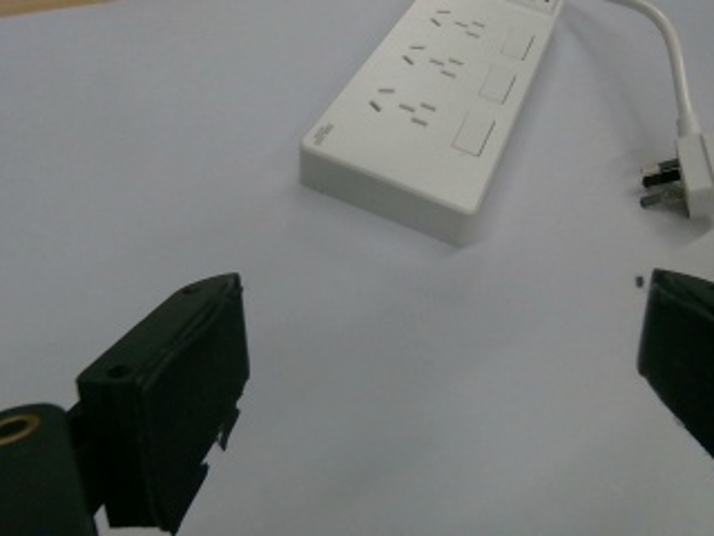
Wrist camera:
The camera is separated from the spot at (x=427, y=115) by 24 cm.
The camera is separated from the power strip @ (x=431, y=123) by 23 cm.
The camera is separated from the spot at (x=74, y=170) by 24 cm.
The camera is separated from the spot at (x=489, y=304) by 21 cm.
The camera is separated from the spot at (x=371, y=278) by 21 cm.
